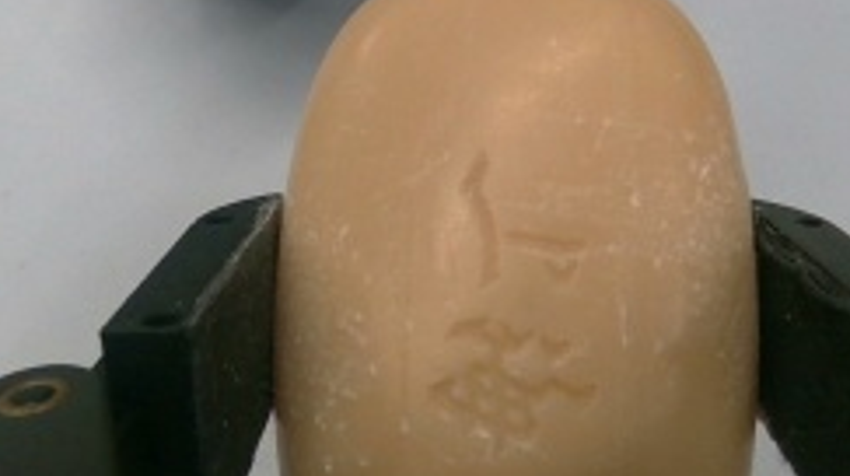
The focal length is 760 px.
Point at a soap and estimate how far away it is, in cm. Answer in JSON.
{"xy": [515, 386], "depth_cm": 8.0}
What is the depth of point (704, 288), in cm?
8.8
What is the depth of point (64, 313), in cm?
20.3
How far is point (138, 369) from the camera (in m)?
0.07
